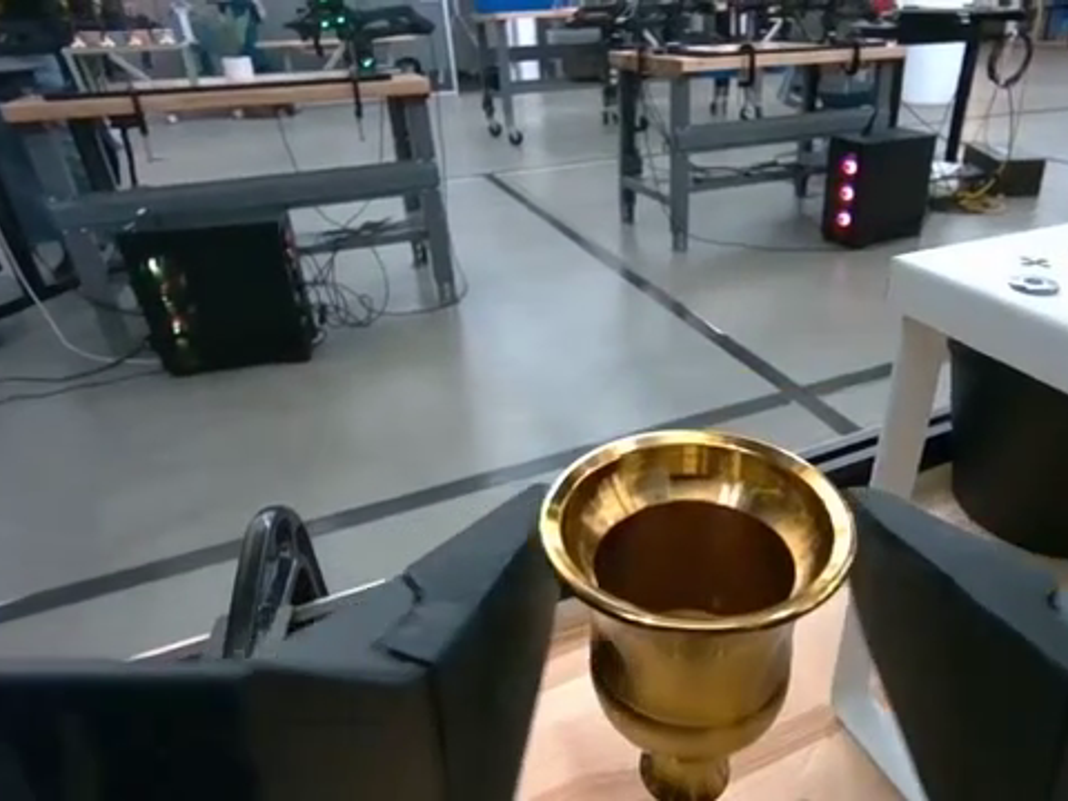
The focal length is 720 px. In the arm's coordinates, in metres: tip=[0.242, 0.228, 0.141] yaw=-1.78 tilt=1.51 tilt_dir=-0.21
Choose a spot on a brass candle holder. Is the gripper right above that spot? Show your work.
Brass candle holder: at (697, 555)
Spot straight below the gripper: (706, 533)
Offset right in the picture ≈ -0.001 m
Offset up in the picture ≈ -0.008 m
Picture right, in the arm's axes = (cos(yaw), sin(yaw)) = (cos(-1.78), sin(-1.78)) = (-0.208, -0.978)
Picture up, in the arm's axes = (-sin(yaw), cos(yaw)) = (0.978, -0.208)
Move = offset right × picture right + offset up × picture up = -0.001 × (-0.208, -0.978) + (-0.008) × (0.978, -0.208) = (-0.008, 0.003) m
Goal = tip + move = (0.242, 0.228) + (-0.008, 0.003) = (0.234, 0.231) m
Length of the move = √((-0.008)² + 0.003²) = 0.009 m
Lined up (within 0.02 m)? 0.009 < 0.02, so yes
